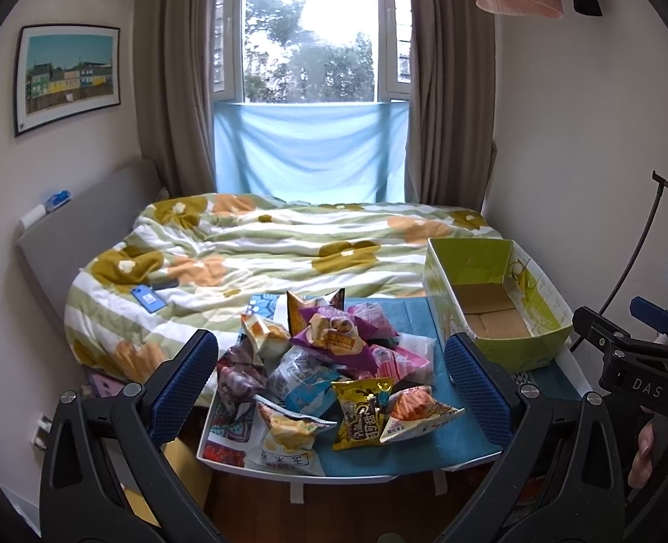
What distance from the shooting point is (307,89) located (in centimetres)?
137.7

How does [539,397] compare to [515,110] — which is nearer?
[539,397]

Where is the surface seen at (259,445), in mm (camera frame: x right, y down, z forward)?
(-115, 272, 345)

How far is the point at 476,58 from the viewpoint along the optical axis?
1059mm

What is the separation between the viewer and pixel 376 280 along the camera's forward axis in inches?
38.61

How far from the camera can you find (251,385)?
0.36 meters

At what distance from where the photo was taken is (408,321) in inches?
23.41

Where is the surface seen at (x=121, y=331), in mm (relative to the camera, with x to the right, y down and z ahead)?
(-756, 228, 727)

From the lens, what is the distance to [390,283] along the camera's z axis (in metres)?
0.98

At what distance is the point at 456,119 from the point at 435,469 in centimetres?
170.0

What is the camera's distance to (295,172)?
1.61 m

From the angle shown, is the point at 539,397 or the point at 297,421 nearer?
the point at 539,397

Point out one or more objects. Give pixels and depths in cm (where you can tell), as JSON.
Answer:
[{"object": "yellow packet", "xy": [364, 411], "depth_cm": 35.3}, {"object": "grey headboard", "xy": [79, 233]}, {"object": "teal cloth", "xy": [447, 431], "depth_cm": 36.9}, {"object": "flowered quilt", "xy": [289, 247], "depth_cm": 118.6}, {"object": "empty green cardboard box", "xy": [495, 304], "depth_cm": 60.5}, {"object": "blue phone", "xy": [151, 300], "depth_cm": 86.1}]

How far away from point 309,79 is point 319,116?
10.10 inches

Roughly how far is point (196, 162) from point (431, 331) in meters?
1.51

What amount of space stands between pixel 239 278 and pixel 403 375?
32.02 inches

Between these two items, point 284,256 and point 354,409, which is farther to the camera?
point 284,256

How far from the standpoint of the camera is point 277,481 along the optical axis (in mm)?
325
